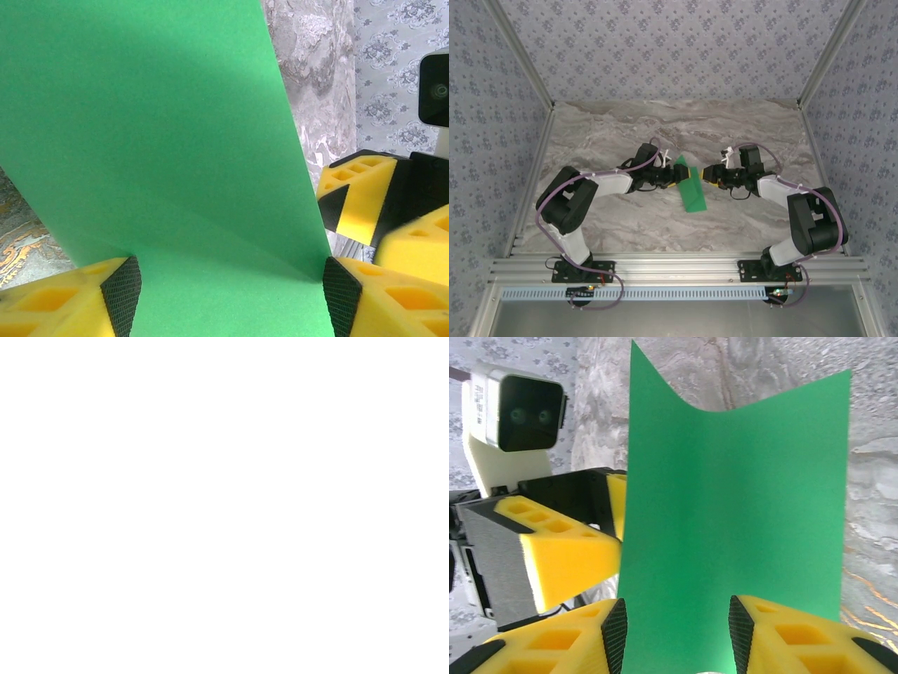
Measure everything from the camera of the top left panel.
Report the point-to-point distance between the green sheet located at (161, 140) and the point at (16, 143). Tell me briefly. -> Looks like 40 millimetres.
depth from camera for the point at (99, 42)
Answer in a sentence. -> That's 69 millimetres.
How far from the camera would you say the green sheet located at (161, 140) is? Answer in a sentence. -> The camera is 79 millimetres from the green sheet located at (161, 140).
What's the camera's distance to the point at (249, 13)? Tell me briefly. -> Looks like 70 millimetres.
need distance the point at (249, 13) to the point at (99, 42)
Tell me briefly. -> Close to 39 millimetres.
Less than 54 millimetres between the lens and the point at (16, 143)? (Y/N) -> N
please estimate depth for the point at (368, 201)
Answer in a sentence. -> The camera is 160 millimetres from the point at (368, 201).
